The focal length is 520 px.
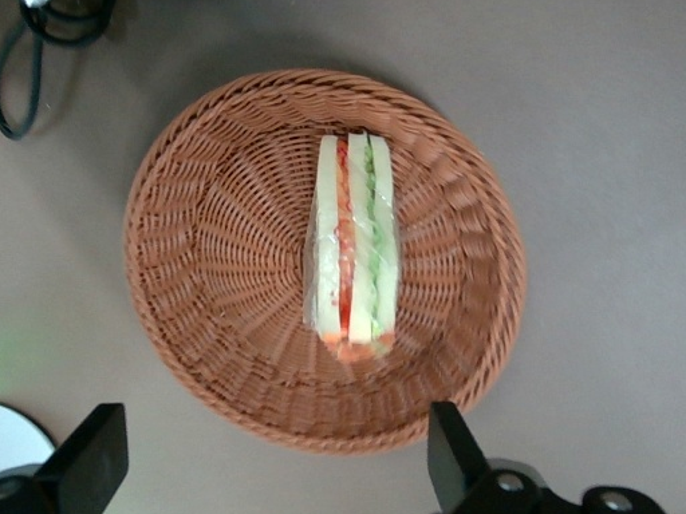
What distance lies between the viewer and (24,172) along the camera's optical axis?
0.448m

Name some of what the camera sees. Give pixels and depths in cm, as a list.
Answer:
- sandwich [354,240]: 31.4 cm
- basket [178,299]: 42.4 cm

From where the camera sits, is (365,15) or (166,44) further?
(166,44)

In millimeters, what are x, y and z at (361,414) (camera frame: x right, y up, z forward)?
(14, -126, 421)

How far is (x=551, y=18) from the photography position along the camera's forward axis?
33.0 cm

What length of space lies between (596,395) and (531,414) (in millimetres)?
53

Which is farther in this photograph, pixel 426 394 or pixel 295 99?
pixel 426 394

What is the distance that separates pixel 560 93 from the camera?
0.344 metres

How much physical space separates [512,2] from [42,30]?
13.20 inches

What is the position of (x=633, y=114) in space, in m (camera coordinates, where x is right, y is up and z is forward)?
(0.191, 0.094, 0.340)

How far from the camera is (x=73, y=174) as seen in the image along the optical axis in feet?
1.442

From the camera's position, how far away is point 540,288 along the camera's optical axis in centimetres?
39.3

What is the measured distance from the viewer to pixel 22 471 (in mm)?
524

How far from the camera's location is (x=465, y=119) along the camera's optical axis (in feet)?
1.187

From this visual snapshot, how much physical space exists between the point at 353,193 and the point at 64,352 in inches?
14.20

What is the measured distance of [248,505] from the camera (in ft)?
1.747

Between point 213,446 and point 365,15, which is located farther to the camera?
point 213,446

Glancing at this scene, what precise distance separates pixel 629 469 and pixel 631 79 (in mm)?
308
